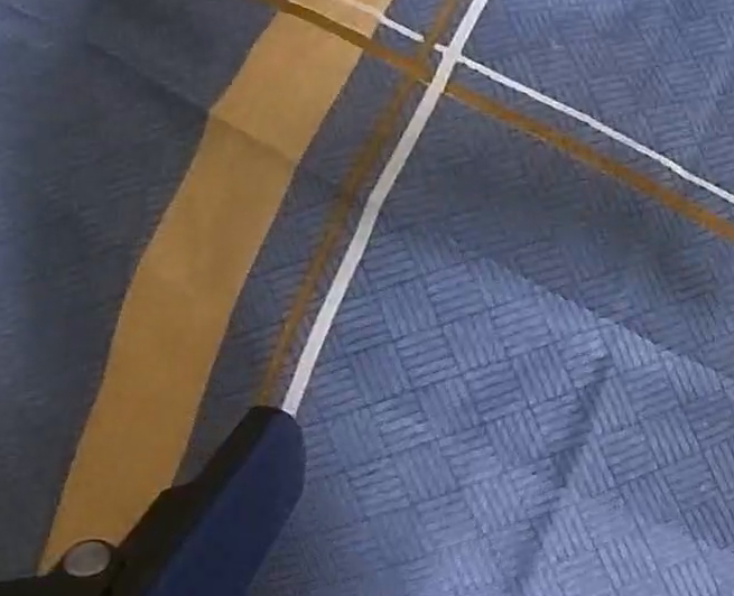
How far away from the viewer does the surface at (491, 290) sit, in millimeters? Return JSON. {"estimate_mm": 146}
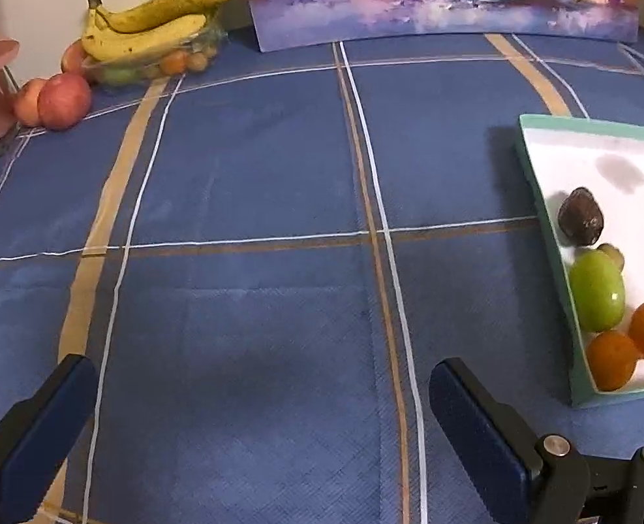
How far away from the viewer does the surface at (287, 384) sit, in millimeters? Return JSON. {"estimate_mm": 228}
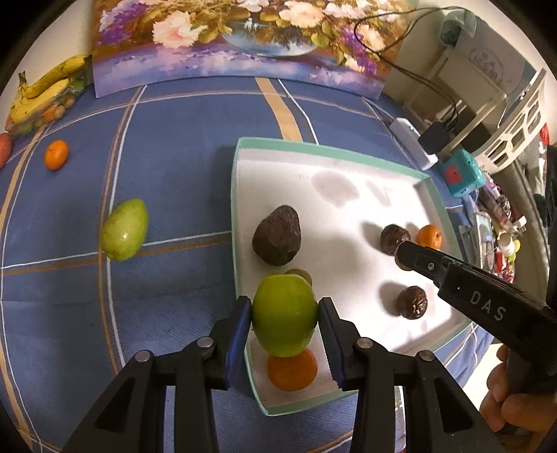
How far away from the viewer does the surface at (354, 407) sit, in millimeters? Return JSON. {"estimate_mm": 147}
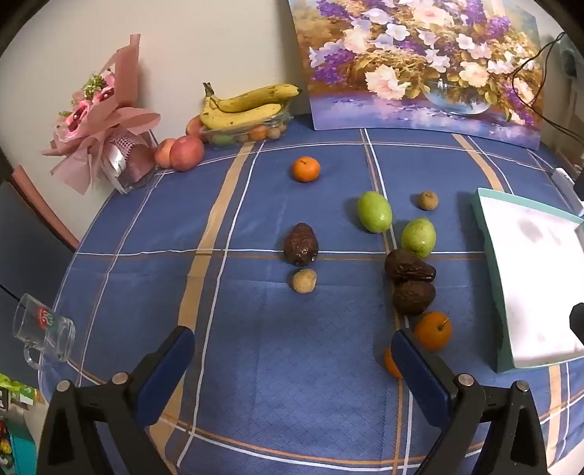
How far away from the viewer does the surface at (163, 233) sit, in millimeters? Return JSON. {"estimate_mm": 337}
